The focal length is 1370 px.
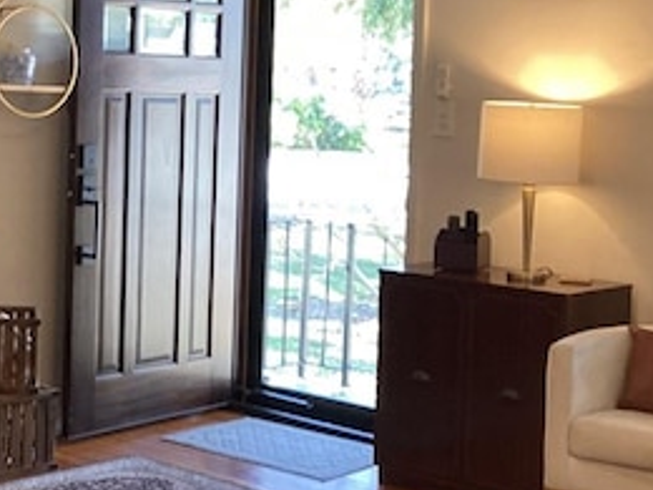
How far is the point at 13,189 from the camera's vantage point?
5.29 meters

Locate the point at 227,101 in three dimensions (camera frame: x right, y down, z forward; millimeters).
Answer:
(-427, -616, 5845)

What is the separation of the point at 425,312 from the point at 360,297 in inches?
49.1

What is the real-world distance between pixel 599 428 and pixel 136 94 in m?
2.41

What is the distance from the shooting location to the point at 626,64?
477cm

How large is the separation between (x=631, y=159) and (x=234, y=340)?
2.09 m

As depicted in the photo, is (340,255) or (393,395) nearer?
(393,395)

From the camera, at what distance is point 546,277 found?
4.82 metres

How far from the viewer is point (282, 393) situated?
6.07 metres

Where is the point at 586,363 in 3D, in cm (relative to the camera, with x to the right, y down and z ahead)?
(78, 35, 420)

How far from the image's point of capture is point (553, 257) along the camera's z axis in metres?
5.01

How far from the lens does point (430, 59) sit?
5.32m

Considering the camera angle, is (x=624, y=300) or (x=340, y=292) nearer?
(x=624, y=300)

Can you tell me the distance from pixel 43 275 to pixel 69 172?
1.41 feet

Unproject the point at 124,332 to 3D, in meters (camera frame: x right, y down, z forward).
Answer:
(-0.82, 0.36, 5.57)

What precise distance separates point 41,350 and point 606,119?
2.37 m

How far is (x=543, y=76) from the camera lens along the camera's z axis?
4.99 m

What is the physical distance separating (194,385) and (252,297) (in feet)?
1.66

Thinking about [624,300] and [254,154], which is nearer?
[624,300]

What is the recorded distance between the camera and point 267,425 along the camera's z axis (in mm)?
5793

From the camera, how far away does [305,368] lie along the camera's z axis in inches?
247
